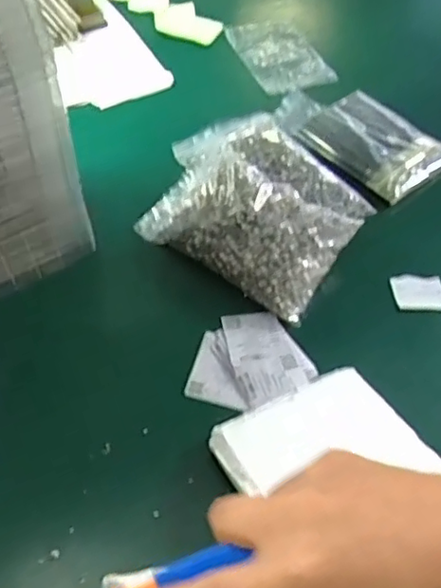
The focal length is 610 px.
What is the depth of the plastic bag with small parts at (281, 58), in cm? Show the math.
Opposite edges: (224, 29), (337, 79)
True size ≈ 19.9 cm
Apparent size = √((337 − 224)² + (79 − 29)²) = 124 px
Depth = focal length × true size ÷ apparent size = 610 × 19.9 ÷ 124 = 97.9 cm
